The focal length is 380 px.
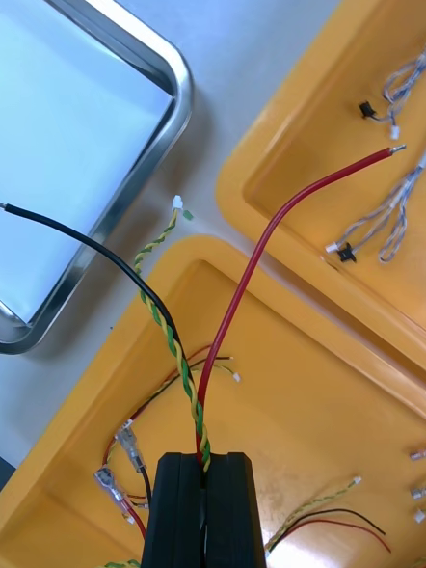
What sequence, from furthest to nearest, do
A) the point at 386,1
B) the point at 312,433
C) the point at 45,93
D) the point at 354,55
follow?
the point at 312,433 → the point at 45,93 → the point at 354,55 → the point at 386,1

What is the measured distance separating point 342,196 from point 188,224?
0.114 m

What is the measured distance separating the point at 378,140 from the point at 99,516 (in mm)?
387

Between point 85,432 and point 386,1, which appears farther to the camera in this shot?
point 85,432

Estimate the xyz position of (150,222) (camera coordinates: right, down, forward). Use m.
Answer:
(-0.048, -0.048, 0.292)

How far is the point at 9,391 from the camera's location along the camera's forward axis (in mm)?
334

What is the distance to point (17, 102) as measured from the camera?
11.03 inches

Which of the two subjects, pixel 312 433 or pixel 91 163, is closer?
pixel 91 163

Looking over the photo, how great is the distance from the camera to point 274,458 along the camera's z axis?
12.37 inches

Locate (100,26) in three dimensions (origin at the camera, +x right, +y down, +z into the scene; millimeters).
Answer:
(-77, -176, 253)

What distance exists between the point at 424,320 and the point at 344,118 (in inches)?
6.16

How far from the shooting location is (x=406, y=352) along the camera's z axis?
0.735 feet

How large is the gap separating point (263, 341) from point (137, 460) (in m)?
0.150

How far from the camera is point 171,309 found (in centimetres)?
30.0

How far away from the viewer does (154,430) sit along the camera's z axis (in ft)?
1.052

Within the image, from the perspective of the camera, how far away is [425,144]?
25.7 cm

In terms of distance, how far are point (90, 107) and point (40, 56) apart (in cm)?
5.2

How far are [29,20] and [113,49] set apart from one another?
6.8 centimetres

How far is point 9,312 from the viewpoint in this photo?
310mm

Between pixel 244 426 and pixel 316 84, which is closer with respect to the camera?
pixel 316 84

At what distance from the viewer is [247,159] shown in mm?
211

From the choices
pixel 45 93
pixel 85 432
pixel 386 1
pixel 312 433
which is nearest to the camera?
pixel 386 1

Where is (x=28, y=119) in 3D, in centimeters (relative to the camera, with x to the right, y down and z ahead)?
(-14.0, -12.5, 28.1)
